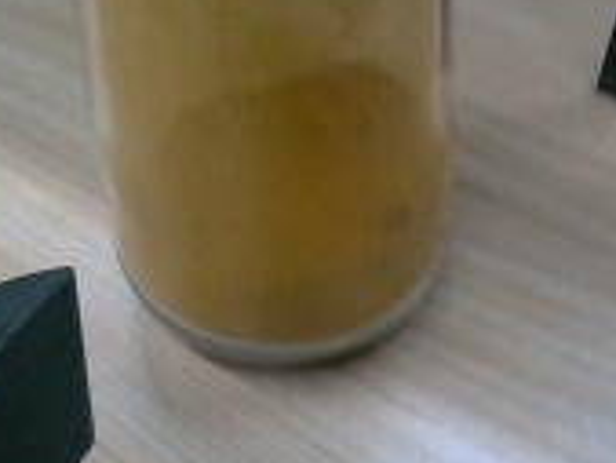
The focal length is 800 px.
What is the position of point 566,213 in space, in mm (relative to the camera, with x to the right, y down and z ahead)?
(72, -5, 215)

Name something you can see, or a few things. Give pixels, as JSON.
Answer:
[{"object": "jar", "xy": [260, 78]}]

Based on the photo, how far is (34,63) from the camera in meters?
0.262

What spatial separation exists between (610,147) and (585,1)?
0.077m

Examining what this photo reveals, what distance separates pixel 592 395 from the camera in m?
0.180

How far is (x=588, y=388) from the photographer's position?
0.181 m

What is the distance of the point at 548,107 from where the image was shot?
0.800 feet

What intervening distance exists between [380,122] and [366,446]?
0.073 metres

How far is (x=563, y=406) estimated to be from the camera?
0.179 metres

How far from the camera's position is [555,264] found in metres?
0.205

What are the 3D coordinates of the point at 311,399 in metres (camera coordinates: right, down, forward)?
(0.001, 0.039, 0.183)

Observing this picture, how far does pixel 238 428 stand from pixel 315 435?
0.057 ft

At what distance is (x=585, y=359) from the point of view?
0.186 metres

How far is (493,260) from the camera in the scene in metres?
0.206
